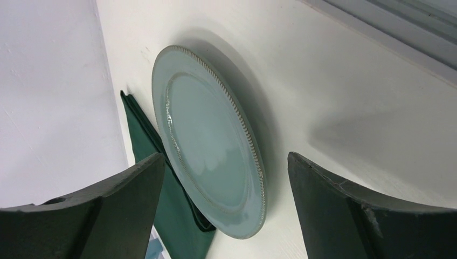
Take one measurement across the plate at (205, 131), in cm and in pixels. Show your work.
Physical span ≈ 20.6 cm
Opposite edges: (169, 46), (248, 237)
Apparent span = √((248 - 169)² + (237 - 46)²) = 207 px
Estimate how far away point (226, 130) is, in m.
0.224
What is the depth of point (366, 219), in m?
0.064
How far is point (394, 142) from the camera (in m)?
0.113
